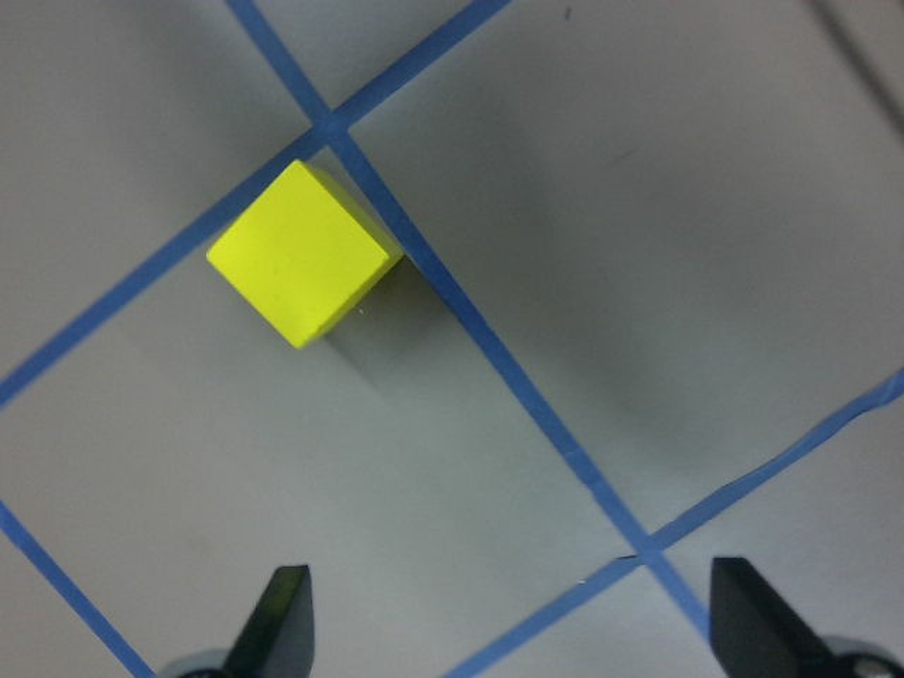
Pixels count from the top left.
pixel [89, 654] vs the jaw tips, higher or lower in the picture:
lower
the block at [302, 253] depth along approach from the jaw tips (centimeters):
7.8
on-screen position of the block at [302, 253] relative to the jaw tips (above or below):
above
